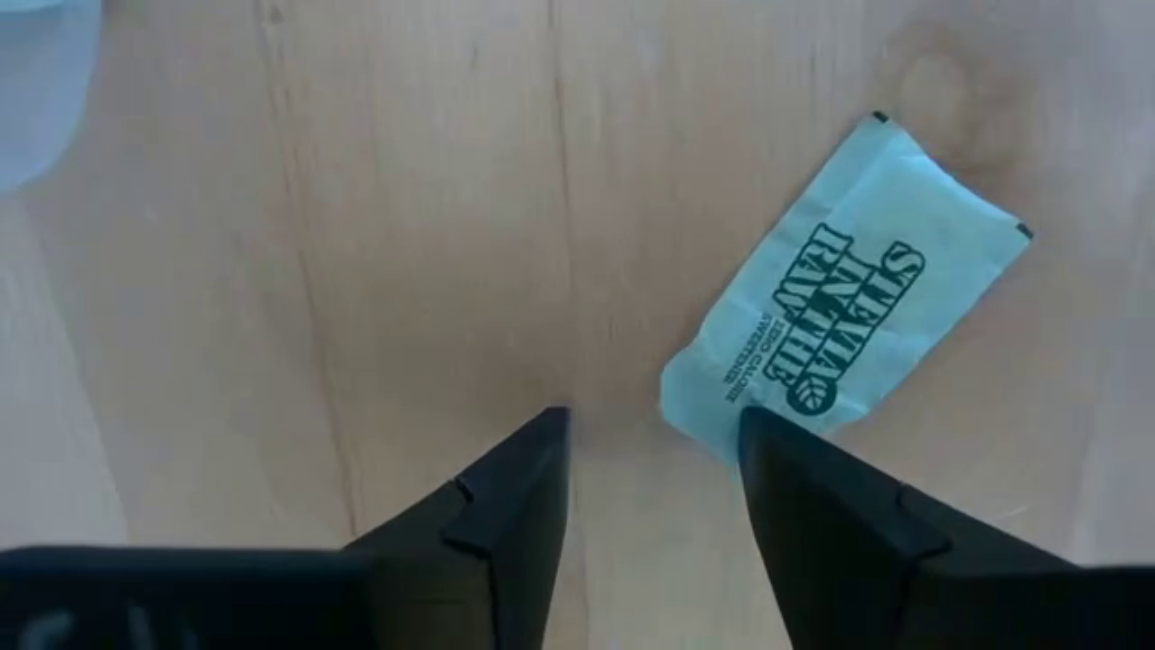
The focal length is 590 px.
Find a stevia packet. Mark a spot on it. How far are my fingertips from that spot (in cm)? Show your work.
Where the fingertips would meet: pixel (636, 432), depth ~ 11.0 cm
Stevia packet: pixel (843, 306), depth ~ 9.7 cm
Forward = object depth - fingertip depth = 9.7 - 11.0 = -1.3 cm
Right of the fingertips ~ 3.3 cm
Down from the fingertips ~ -2.3 cm
Straight-line distance = sqrt(forward**2 + right**2 + down**2) = sqrt((-1.3)**2 + 3.3**2 + (-2.3)**2) = 4.2 cm
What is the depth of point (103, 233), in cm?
9.7
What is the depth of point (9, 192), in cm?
9.5
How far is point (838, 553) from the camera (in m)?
0.068
